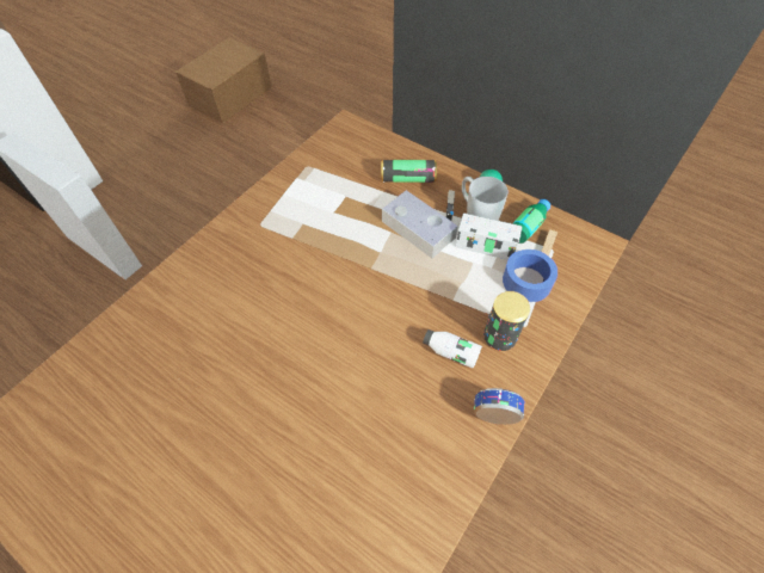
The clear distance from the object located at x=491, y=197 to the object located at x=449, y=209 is 0.018 m.
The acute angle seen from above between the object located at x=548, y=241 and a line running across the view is 65 deg.
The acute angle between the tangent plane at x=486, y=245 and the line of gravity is 0 deg.
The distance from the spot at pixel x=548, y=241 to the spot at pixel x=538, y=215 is 0.062 m.
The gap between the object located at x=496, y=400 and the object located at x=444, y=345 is 0.062 m.
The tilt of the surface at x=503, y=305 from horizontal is 2 deg.
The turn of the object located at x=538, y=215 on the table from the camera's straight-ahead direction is 41 deg.
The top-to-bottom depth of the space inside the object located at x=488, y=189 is 0.095 m.
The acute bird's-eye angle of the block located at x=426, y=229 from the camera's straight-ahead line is 45 deg.
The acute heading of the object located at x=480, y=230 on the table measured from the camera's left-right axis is 17 deg.
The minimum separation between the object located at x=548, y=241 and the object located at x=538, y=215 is 0.022 m.
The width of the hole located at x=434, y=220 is 0.034 m.
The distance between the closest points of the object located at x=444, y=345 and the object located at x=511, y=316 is 0.023 m.
